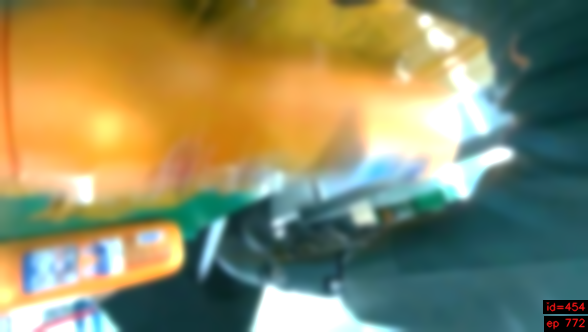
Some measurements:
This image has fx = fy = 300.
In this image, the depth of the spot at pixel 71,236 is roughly 39.6 cm.
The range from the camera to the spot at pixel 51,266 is 37.0 cm.
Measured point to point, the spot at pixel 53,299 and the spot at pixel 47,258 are 5.2 cm apart.
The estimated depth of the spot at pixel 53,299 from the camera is 36.6 cm.
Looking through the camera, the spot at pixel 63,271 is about 37.5 cm away.
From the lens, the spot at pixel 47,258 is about 37.1 cm away.
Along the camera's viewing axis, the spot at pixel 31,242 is 36.9 cm out.
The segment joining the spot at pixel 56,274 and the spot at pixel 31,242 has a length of 5.1 cm.
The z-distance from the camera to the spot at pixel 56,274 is 37.0 cm.
